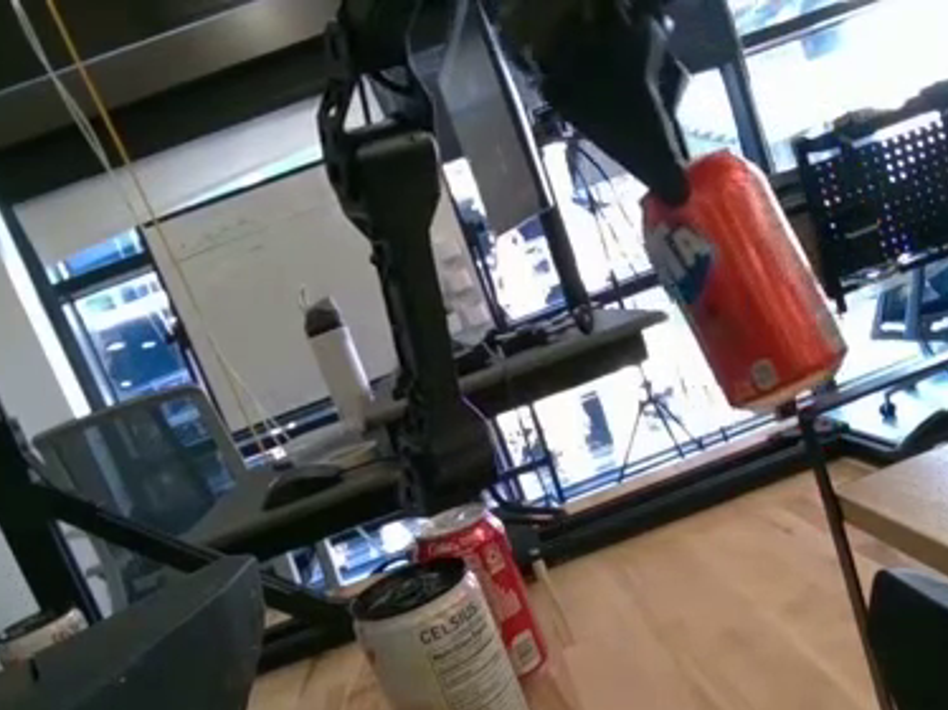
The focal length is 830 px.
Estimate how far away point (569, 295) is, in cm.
156.1
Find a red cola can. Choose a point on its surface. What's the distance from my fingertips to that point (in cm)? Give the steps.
Where the fingertips would meet: at (589, 601), depth ~ 10.9 cm
Red cola can: at (721, 239), depth ~ 38.5 cm
Forward = object depth - fingertip depth = 38.5 - 10.9 = 27.6 cm
Right of the fingertips ~ 8.8 cm
Down from the fingertips ~ -12.1 cm
Distance = sqrt(forward**2 + right**2 + down**2) = sqrt(27.6**2 + 8.8**2 + (-12.1)**2) = 31.4 cm
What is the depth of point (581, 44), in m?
0.370
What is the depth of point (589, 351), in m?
1.197
